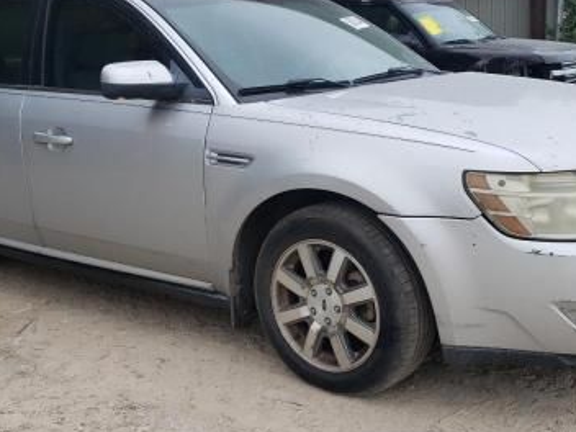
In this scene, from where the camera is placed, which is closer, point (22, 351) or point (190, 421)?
point (190, 421)

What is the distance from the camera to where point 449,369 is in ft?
11.2

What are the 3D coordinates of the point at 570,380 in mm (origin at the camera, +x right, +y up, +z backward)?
(1106, -645, -3233)

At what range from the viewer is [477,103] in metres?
3.24

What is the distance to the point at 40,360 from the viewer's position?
3686mm

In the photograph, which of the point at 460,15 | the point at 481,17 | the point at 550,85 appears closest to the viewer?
the point at 550,85

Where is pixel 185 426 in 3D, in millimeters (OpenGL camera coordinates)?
(-379, -780, -3045)

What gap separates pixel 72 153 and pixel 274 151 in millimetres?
1158

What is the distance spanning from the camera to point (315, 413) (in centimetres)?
310

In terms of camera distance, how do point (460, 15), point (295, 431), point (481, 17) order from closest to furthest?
1. point (295, 431)
2. point (460, 15)
3. point (481, 17)

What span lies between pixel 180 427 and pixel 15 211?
68.4 inches

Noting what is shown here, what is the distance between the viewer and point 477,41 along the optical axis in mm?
9720

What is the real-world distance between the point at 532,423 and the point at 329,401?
75cm

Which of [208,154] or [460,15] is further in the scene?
[460,15]

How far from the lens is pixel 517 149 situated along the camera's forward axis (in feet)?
9.02

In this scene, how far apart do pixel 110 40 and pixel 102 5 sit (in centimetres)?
18

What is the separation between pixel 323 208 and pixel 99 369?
1271 mm

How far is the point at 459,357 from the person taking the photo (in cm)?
288

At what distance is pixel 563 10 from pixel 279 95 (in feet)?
48.5

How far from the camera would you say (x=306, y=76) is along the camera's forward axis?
3.60 m

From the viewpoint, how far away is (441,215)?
278 cm

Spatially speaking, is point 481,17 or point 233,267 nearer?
point 233,267

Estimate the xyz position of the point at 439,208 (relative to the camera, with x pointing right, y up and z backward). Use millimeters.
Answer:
(508, 24, -2785)
